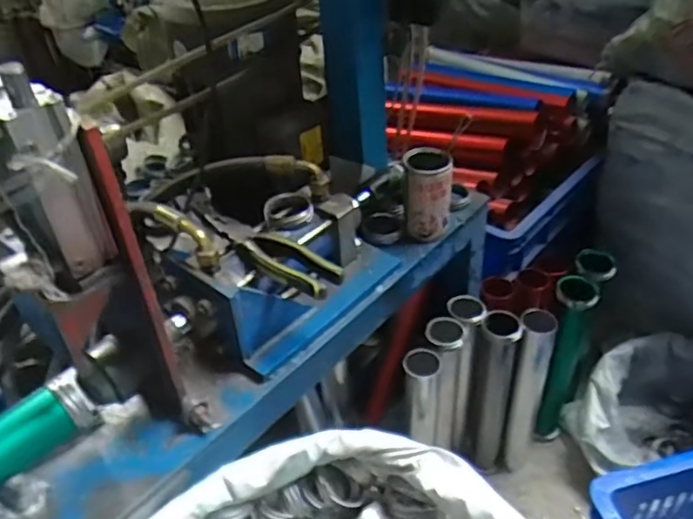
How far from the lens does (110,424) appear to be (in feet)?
2.020

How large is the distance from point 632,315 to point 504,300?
392 millimetres

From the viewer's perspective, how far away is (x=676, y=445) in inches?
41.91

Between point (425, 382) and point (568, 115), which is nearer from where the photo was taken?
point (425, 382)

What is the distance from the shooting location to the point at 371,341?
43.68 inches

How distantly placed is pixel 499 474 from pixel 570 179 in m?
0.547

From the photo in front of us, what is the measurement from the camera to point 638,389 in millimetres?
1070

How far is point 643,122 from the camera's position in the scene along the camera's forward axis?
1.065 metres

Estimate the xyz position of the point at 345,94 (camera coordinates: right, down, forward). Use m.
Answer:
(-0.002, -0.221, 0.805)

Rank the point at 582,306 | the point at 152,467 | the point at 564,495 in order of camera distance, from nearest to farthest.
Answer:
the point at 152,467 → the point at 582,306 → the point at 564,495

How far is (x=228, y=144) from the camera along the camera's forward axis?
0.838 m

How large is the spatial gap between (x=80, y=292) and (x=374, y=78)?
1.611 feet

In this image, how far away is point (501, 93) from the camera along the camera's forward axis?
114.4 cm

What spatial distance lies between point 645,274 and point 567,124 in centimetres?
32.3

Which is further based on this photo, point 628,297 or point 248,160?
point 628,297

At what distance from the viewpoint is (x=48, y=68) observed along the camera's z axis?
7.005 ft

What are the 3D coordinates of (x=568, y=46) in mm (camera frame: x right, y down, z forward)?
(496, -475, 1339)

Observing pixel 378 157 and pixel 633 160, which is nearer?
pixel 378 157

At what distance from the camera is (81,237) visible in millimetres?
460

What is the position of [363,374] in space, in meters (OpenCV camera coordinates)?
(0.031, 0.214, 1.113)

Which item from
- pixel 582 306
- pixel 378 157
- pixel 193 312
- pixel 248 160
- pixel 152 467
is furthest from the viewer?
pixel 582 306

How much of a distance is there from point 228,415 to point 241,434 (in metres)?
0.032

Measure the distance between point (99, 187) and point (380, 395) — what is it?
2.460ft
